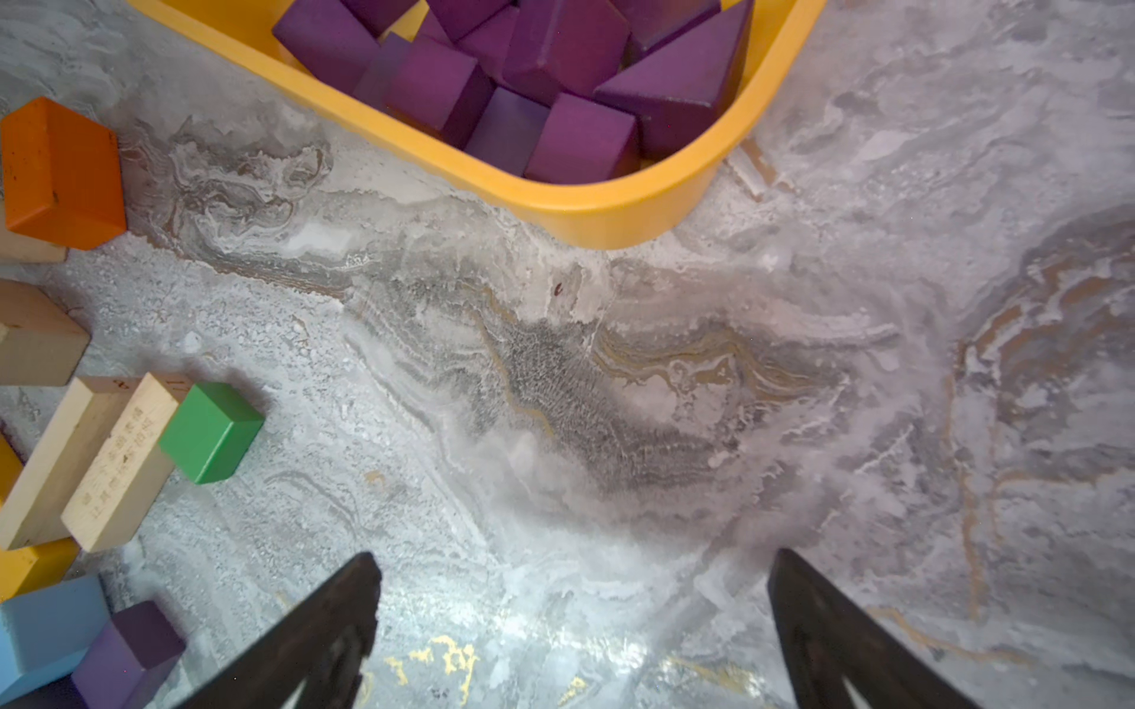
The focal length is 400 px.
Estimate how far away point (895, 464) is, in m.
0.13
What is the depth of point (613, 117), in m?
0.13
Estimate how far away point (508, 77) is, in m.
0.14
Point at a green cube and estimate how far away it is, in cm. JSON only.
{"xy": [214, 424], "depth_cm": 16.9}
